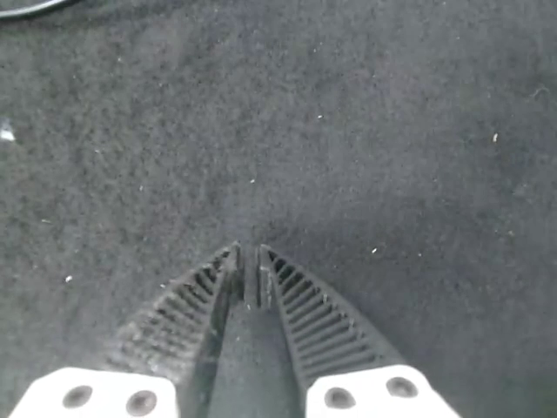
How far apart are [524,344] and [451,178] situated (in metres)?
0.063

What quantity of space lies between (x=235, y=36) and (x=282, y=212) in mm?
64

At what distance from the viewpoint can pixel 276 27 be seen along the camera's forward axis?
14.1cm

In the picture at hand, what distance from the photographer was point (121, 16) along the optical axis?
0.447 feet

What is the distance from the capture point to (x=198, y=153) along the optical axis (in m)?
0.140

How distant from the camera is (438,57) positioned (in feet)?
0.471

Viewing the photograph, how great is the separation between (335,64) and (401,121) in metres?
0.031

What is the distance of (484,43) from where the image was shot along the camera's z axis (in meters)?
0.144

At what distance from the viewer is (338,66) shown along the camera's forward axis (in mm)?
142

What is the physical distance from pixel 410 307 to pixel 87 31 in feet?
0.481

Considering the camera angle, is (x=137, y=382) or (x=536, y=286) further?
(x=536, y=286)

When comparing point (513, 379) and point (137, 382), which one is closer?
point (137, 382)

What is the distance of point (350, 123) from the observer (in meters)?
0.142

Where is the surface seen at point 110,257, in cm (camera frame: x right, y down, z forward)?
(-5.7, 1.9, 13.7)

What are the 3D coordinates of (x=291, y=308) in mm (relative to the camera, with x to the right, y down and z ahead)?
(5, 28, 103)

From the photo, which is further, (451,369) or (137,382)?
(451,369)

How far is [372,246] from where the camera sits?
13.8 cm

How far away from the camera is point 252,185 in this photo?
0.138 meters

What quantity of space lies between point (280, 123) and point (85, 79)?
0.069 metres

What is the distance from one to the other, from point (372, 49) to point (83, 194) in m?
0.115

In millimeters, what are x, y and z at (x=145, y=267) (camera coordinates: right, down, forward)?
(-43, 22, 134)
